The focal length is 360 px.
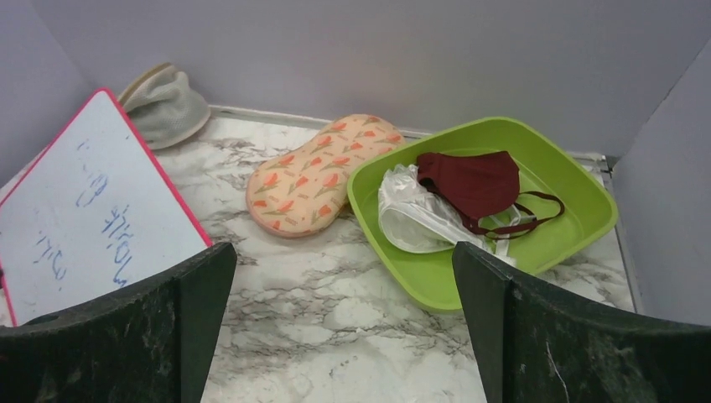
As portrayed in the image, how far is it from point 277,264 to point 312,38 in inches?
15.87

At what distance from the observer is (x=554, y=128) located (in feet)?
2.25

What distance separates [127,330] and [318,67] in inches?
26.76

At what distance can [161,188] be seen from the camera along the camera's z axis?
44.6 cm

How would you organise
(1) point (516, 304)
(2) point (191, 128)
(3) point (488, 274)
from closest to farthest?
(1) point (516, 304) → (3) point (488, 274) → (2) point (191, 128)

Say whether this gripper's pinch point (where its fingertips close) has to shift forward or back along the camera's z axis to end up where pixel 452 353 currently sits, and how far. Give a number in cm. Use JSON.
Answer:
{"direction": "forward", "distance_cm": 33.1}

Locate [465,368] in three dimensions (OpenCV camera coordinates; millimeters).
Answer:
(139, 213, 468)

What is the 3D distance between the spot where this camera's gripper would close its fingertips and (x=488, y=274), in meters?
0.06

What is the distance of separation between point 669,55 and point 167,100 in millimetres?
850

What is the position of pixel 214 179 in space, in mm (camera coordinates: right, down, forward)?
(-272, -47, 684)

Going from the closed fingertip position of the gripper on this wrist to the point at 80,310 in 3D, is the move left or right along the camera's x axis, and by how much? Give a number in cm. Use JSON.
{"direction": "left", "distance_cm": 5.5}

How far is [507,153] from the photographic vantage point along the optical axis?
61.3 cm

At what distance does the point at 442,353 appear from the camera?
48.0 centimetres

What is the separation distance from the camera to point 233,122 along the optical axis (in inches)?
30.96

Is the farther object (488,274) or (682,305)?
(682,305)

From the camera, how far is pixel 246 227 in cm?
61.5

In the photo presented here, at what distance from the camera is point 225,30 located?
67.5 cm

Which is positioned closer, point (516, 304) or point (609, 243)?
point (516, 304)

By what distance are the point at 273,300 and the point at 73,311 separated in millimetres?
472

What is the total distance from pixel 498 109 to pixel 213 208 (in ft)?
1.82

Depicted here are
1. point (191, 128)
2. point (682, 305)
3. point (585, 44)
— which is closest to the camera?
point (682, 305)

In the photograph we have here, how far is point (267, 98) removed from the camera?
2.557ft

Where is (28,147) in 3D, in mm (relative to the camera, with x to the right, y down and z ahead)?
(-692, -119, 753)

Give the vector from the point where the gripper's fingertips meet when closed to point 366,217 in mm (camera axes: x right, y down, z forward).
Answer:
(21, 4, 440)

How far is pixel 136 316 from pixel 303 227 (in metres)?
0.48

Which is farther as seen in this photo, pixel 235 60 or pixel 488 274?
pixel 235 60

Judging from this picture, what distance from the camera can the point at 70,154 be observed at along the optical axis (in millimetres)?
548
